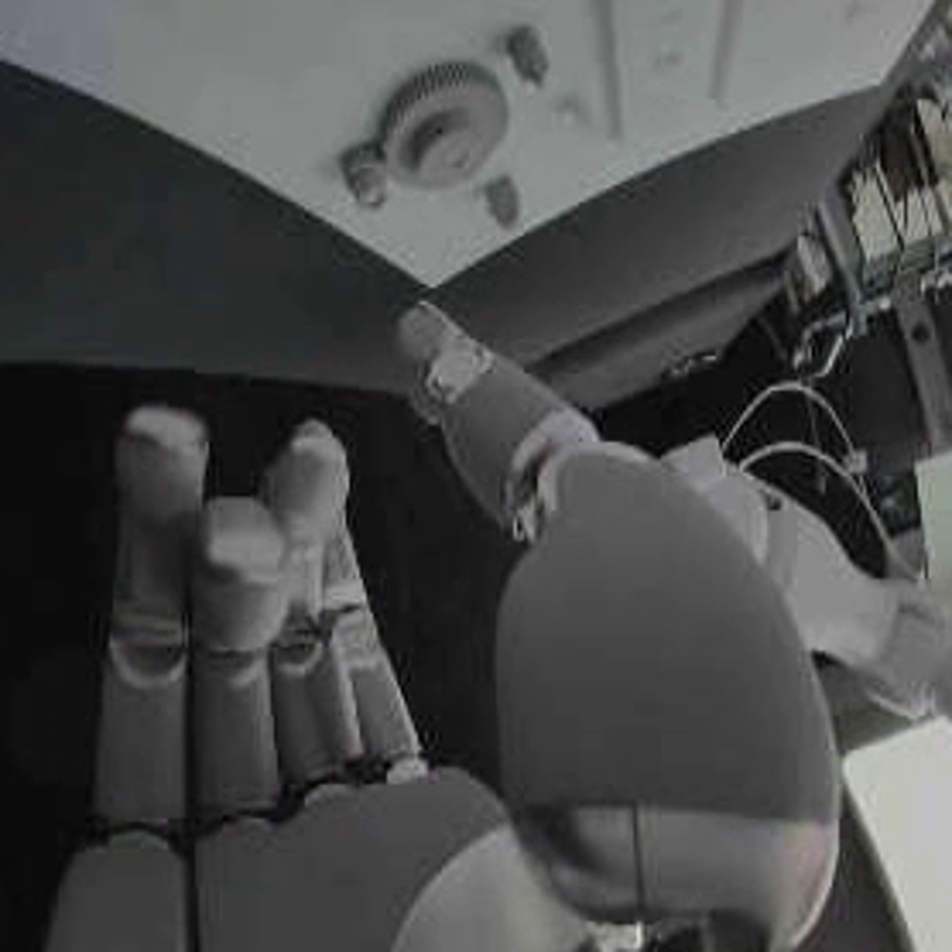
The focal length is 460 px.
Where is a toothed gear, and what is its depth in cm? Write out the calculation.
Position in the image: (440, 124)
Edge pixels: (445, 66), (445, 186)
Apparent span = 186 − 66 = 120 px
Physical span ≈ 4.7 cm
Distance = focal length × physical span / apparent span = 460 × 4.7 / 120 = 18.0 cm
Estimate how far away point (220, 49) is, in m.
0.12
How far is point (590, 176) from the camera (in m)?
0.27
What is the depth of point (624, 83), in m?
0.18
